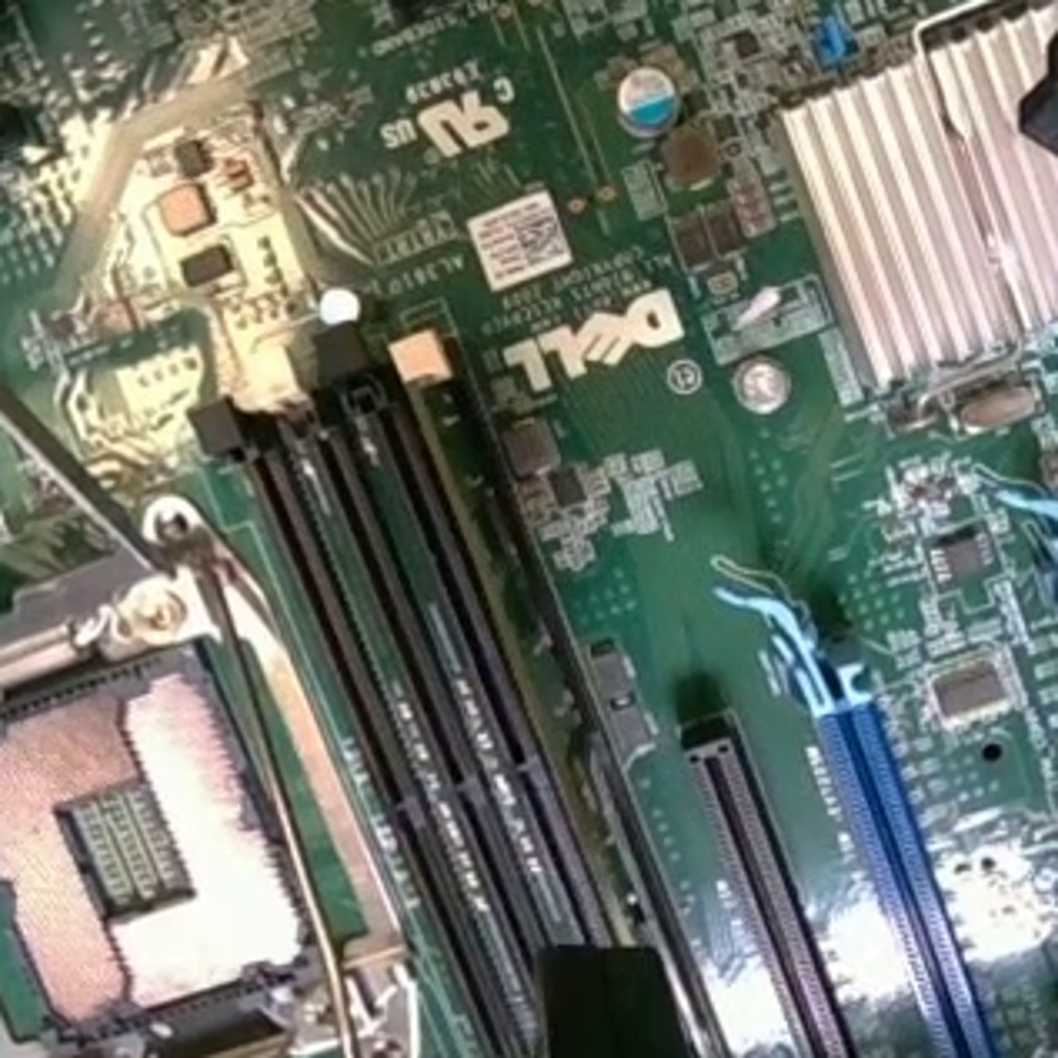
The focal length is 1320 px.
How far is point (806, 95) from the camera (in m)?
0.190
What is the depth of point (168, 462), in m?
0.208
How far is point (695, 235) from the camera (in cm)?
19.4
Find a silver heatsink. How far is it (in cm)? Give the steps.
Position in the image: (959, 238)
Opposite edges: (921, 49), (1030, 336)
Span in the image = √((1030 − 921)² + (336 − 49)²) = 307 px
Physical span ≈ 4.2 cm
Distance = focal length × physical span / span in the image = 1320 × 4.2 / 307 = 18.1 cm
